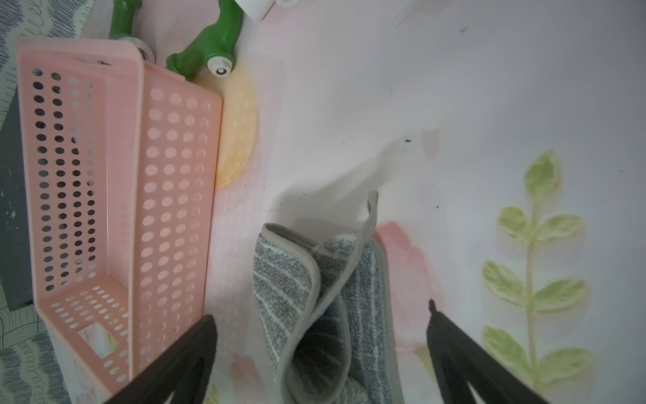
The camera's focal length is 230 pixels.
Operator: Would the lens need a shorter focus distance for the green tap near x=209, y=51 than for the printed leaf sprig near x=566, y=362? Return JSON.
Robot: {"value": "no"}
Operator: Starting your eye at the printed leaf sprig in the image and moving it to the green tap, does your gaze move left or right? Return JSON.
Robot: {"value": "left"}
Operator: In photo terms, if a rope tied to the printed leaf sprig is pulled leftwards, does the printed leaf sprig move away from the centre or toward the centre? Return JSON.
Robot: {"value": "toward the centre"}
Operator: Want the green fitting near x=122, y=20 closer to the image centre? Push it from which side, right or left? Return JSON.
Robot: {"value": "left"}
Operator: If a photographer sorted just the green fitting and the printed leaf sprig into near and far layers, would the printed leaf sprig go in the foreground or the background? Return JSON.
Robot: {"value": "the foreground"}
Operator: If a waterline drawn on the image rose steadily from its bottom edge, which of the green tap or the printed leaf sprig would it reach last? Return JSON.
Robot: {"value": "the green tap"}
